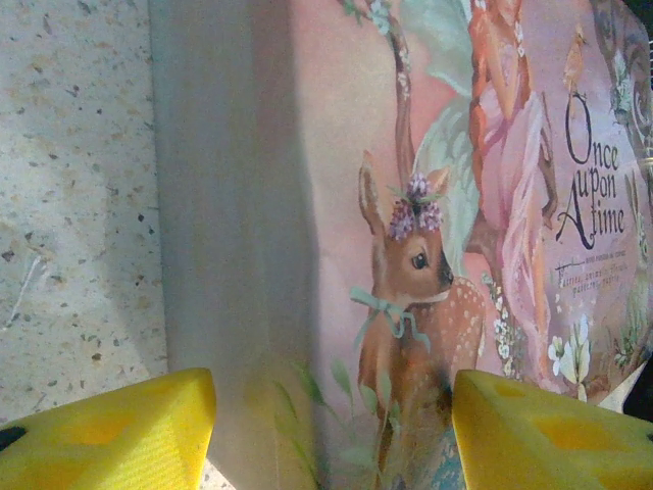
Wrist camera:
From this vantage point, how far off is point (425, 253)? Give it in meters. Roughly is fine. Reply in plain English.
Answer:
Approximately 0.09 meters.
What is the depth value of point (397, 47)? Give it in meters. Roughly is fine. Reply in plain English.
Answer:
Estimated at 0.08 meters.
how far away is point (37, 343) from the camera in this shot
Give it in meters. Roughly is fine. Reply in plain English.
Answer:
That's 0.11 meters.
